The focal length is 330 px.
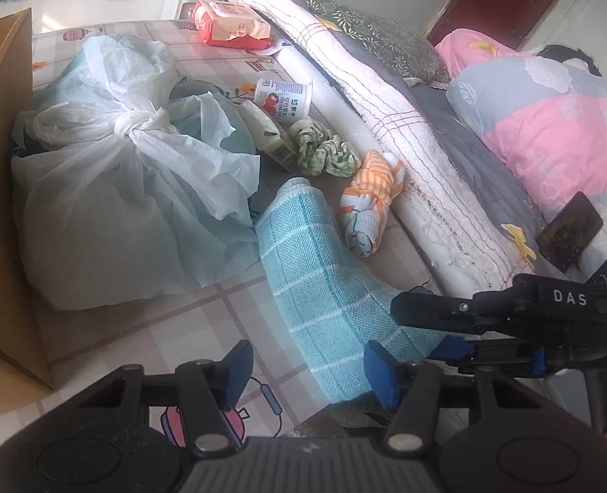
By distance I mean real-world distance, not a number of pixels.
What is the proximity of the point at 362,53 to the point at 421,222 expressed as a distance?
29.2 centimetres

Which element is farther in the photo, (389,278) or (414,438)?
(389,278)

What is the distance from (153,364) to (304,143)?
0.740 ft

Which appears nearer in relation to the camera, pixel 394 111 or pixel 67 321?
pixel 67 321

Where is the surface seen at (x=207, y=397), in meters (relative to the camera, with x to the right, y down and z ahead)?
(-0.025, 0.038, 0.075)

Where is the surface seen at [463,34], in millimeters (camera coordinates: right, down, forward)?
(434, -601, 690)

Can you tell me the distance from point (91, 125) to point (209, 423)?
18.4 cm

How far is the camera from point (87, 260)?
150mm

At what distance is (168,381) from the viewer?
3.37 inches

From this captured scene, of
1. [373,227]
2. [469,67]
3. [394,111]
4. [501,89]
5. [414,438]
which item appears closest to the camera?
[414,438]

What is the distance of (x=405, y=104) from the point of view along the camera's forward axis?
40.1cm

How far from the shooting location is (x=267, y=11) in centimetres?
52.0

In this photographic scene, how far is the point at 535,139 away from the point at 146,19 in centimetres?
194.7

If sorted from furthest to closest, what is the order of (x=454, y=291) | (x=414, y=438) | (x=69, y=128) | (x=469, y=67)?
(x=469, y=67), (x=454, y=291), (x=69, y=128), (x=414, y=438)

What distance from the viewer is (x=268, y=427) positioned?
0.602 ft

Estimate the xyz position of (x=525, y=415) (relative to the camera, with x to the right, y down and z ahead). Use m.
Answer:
(0.053, 0.039, 0.057)

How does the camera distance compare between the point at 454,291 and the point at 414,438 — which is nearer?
the point at 414,438

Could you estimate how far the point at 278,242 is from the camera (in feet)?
0.704

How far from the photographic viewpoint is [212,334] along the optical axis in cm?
20.5

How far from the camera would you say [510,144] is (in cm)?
50.0

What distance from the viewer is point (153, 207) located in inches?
6.93

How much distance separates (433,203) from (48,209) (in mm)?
345

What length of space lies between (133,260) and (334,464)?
161 millimetres
